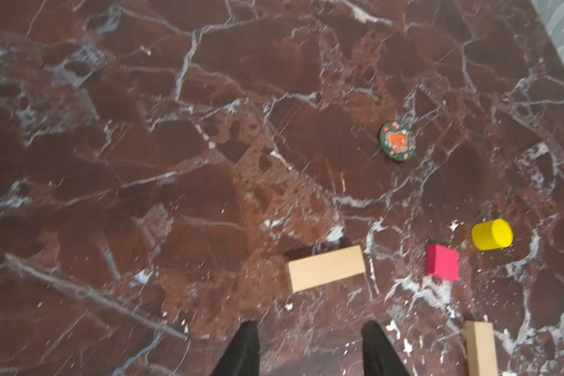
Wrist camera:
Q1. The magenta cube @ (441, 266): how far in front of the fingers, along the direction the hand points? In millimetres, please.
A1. 184 millimetres.

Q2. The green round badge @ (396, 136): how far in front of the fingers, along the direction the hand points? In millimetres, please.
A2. 285 millimetres.

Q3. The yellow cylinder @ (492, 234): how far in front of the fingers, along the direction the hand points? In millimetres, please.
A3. 214 millimetres.

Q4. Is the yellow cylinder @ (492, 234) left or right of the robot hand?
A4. Right.

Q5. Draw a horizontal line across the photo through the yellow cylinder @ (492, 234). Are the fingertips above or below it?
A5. Below.

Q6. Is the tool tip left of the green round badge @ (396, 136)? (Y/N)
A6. Y.

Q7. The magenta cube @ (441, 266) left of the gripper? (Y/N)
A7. N.

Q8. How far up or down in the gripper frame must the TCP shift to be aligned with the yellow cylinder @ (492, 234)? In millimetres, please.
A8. Down 132 millimetres.

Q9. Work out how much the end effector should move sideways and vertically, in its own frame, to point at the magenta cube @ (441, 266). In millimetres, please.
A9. Right 139 millimetres and down 148 millimetres.

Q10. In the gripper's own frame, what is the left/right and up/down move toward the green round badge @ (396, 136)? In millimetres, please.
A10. Right 104 millimetres and down 48 millimetres.

